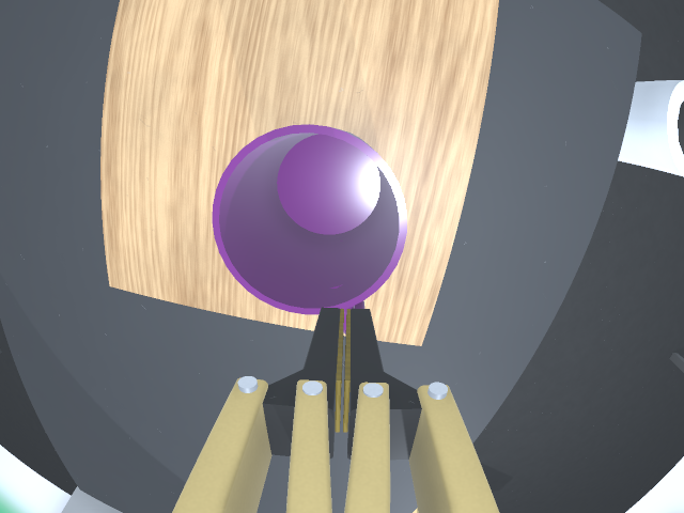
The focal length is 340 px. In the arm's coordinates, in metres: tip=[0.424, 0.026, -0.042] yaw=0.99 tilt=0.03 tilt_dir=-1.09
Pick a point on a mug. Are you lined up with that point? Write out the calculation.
Mug: pixel (310, 219)
Where the gripper would land: (346, 308)
Error right in the image ≈ -0.027 m
Error up in the image ≈ 0.010 m
Image right, in the arm's axes = (cos(yaw), sin(yaw)) = (cos(0.99), sin(0.99)) = (0.549, 0.836)
Image up, in the arm's axes = (-sin(yaw), cos(yaw)) = (-0.836, 0.549)
Move = error right × image right + error up × image up = -0.027 × (0.549, 0.836) + 0.010 × (-0.836, 0.549) = (-0.023, -0.017) m
New position = tip + move = (0.424, 0.026) + (-0.023, -0.017) = (0.401, 0.009) m
Length of the move = √((-0.023)² + (-0.017)²) = 0.029 m
Lined up (within 0.02 m)? 0.029 ≥ 0.02, so no
